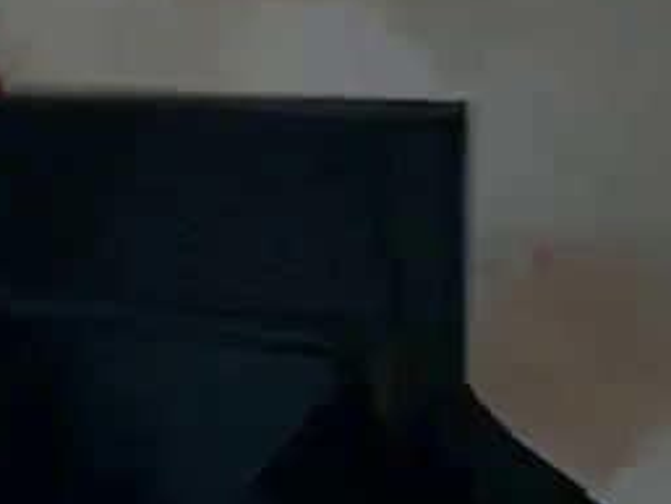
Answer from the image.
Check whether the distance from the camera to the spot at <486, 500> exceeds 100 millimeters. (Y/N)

N

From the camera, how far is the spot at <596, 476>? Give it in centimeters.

Approx. 26.2 centimeters

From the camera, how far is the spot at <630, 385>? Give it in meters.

Approx. 0.259 meters

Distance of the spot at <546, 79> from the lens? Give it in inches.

Approx. 10.8 inches

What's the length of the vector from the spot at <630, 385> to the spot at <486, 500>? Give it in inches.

Approx. 8.0 inches

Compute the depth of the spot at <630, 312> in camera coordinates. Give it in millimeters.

Approx. 260 millimeters

